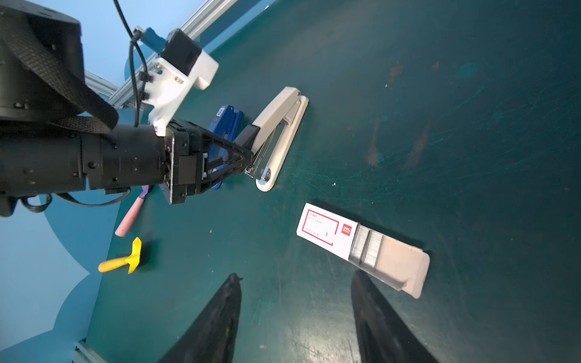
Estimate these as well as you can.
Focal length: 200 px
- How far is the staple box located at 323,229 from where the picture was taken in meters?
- That's 0.238 m.
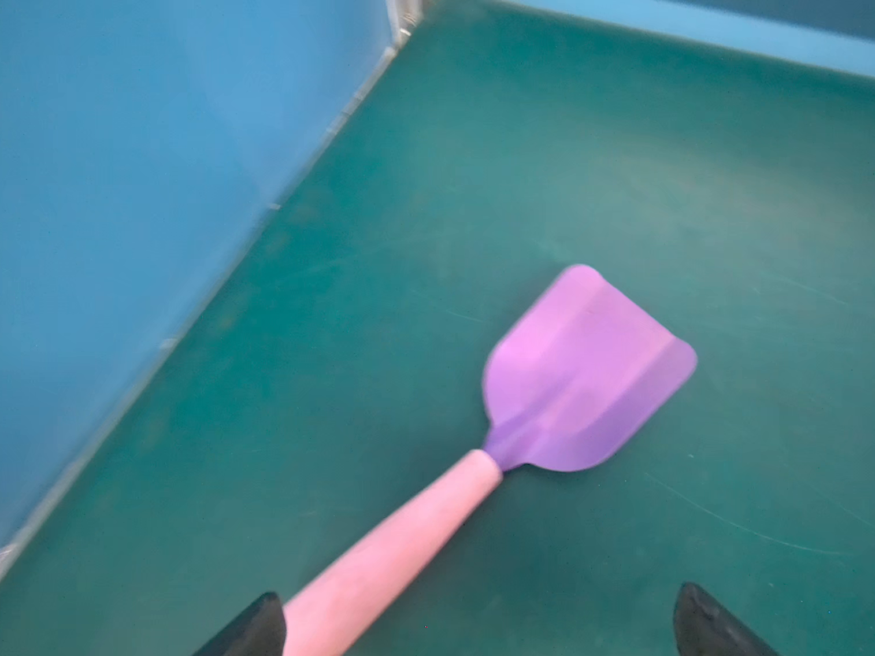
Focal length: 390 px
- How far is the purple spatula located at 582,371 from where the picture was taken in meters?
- That's 0.176 m.
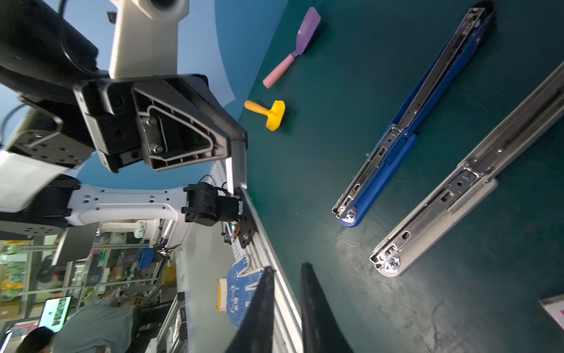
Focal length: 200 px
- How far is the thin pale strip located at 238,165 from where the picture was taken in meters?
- That's 0.137 m.
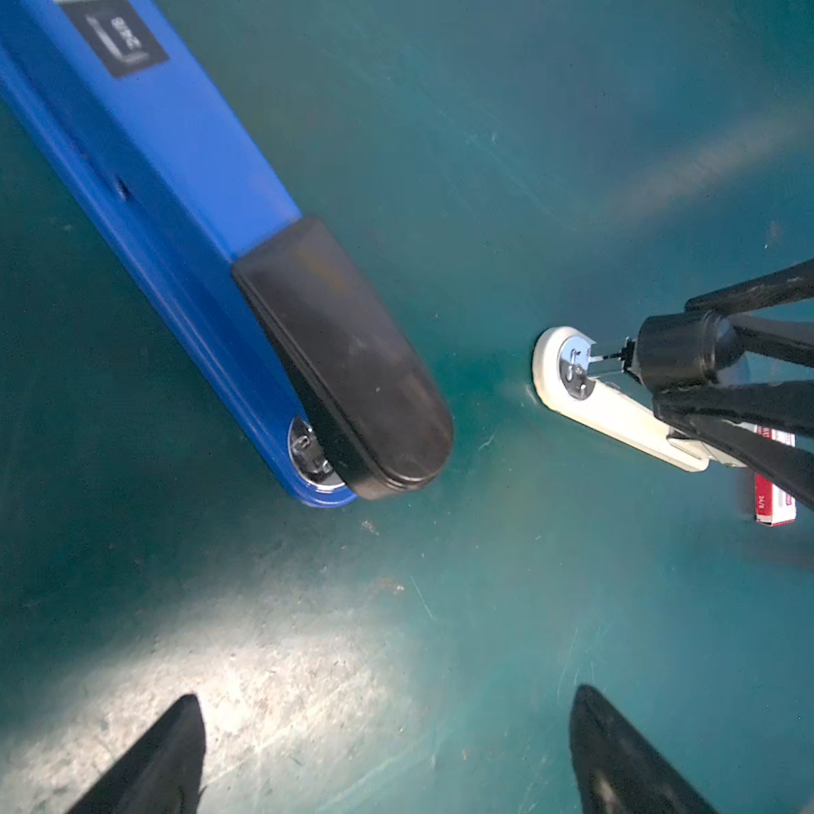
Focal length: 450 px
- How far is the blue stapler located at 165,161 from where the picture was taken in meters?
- That's 0.093 m.
